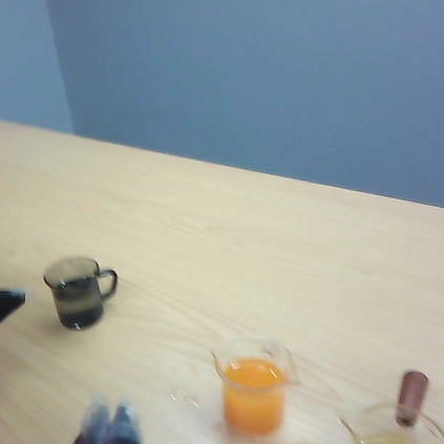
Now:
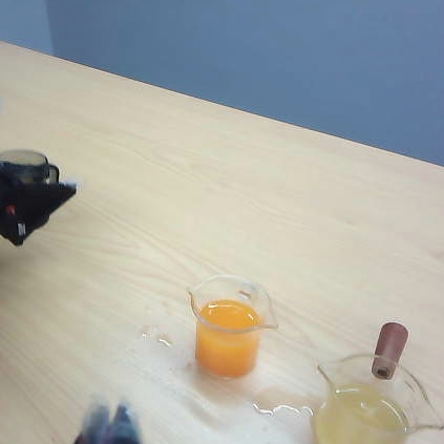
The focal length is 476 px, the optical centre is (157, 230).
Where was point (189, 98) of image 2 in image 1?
[201, 162]
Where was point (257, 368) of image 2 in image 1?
[284, 424]
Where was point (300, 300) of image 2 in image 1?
[322, 353]
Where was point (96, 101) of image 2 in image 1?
[114, 173]
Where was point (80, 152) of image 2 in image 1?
[102, 223]
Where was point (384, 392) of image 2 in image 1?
[409, 439]
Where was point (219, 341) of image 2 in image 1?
[244, 399]
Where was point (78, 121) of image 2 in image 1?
[98, 194]
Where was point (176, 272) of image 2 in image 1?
[199, 333]
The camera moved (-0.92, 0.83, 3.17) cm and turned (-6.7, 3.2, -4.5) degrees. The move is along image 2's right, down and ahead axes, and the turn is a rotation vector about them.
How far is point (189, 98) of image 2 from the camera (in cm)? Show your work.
Same point in image 1: (201, 162)
Lens distortion: small
Corrected for the turn = (201, 162) rotated by (6.7, -3.2, 4.5) degrees = (183, 107)
Shift in y = 107 - 98 = 9 px, too small to triangulate
Estimated depth: about 80.4 cm
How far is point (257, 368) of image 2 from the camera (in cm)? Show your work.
Same point in image 1: (284, 424)
Lens distortion: small
Corrected for the turn = (284, 424) rotated by (6.7, -3.2, 4.5) degrees = (239, 368)
Shift in x = 239 - 257 = -18 px
Pixels from centre = 239 - 157 = 82 px
Depth = (focal length * move right - pixels from centre * move ahead) / shift = (476 * (-0.92) - 82 * 3.17) / (-18) = (-437.92 - 259.94) / (-18) = -697.86 / (-18) = 38.8 cm
